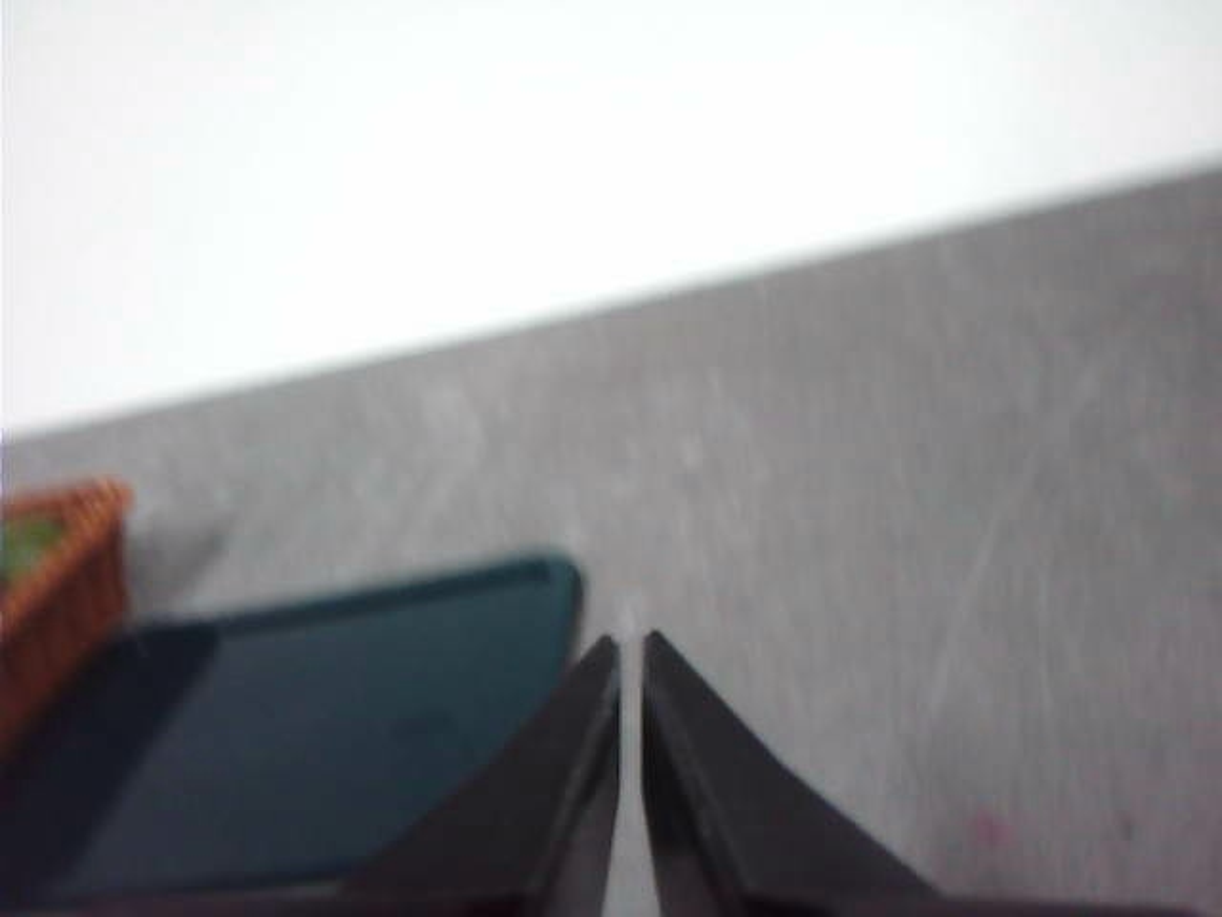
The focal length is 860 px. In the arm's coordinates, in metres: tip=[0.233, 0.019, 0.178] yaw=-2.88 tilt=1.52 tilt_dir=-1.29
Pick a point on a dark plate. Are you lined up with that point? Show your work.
Dark plate: at (327, 734)
Going straight down, the gripper lands: below the picture
Error right in the picture ≈ -0.171 m
Error up in the picture ≈ 0.179 m
Picture right, in the arm's axes = (cos(yaw), sin(yaw)) = (cos(-2.88), sin(-2.88)) = (-0.966, -0.259)
Picture up, in the arm's axes = (-sin(yaw), cos(yaw)) = (0.259, -0.966)
Move = error right · picture right + error up · picture up = -0.171 · (-0.966, -0.259) + 0.179 · (0.259, -0.966) = (0.212, -0.129) m
Goal = tip + move = (0.233, 0.019) + (0.212, -0.129) = (0.445, -0.110) m
Length of the move = √(0.212² + (-0.129)²) = 0.248 m
Lined up (within 0.02 m)? 0.248 ≥ 0.02, so no
